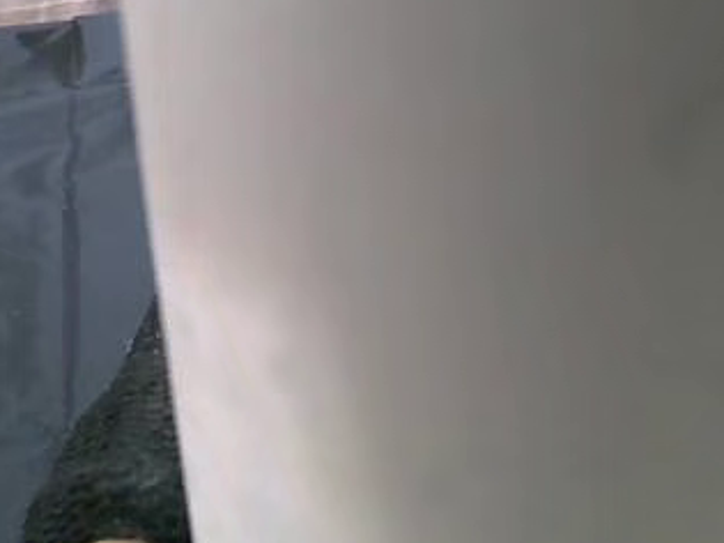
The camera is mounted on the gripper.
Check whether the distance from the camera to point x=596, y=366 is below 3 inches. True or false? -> True
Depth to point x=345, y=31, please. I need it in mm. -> 48 millimeters
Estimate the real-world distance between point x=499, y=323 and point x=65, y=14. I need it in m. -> 1.312 meters
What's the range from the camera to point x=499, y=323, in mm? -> 52 millimeters
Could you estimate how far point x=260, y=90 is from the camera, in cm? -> 5.1 centimeters
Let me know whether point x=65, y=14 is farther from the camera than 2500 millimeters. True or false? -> False
